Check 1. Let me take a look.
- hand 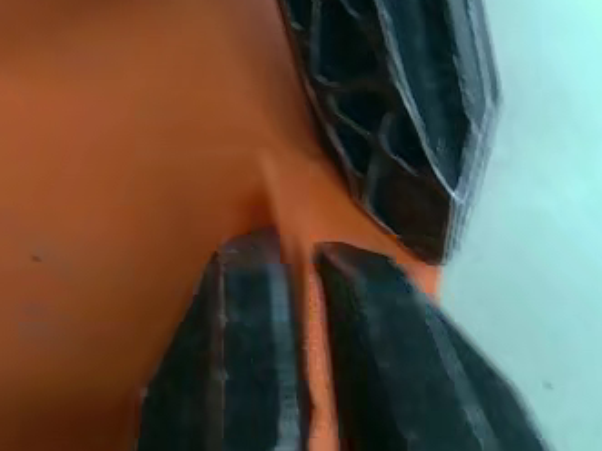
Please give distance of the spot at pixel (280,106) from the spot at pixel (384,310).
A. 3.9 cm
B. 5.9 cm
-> B
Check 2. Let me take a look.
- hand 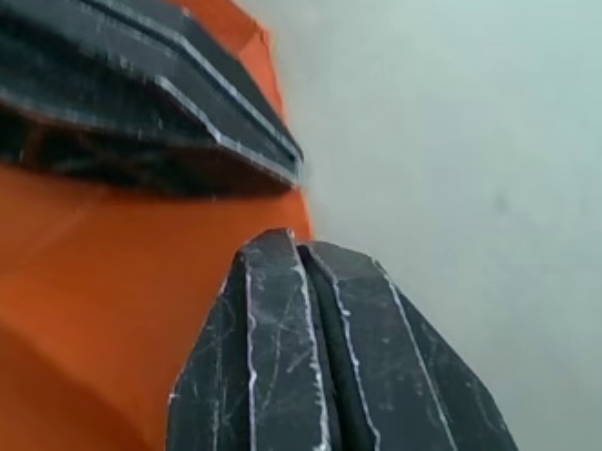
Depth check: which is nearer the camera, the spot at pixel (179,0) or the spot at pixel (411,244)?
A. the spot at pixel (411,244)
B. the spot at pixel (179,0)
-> A
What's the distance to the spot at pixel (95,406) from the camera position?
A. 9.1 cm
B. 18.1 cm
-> A
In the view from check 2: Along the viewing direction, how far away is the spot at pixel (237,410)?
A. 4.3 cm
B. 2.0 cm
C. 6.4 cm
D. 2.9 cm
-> C
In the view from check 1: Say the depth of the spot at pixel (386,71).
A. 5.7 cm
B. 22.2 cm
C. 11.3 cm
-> C
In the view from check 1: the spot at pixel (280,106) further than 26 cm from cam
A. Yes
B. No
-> B
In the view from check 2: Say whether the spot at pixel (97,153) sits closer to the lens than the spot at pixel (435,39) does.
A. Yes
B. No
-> A
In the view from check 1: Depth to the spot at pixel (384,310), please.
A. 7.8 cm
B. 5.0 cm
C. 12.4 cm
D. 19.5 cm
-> A
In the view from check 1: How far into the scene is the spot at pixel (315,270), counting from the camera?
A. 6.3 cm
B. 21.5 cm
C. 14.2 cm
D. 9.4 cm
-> D
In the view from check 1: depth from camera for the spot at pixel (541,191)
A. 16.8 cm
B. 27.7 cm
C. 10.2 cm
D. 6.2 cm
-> A
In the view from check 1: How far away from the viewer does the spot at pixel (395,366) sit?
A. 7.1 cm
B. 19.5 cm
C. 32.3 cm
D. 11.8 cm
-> A
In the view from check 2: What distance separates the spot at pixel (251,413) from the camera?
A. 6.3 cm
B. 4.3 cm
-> A
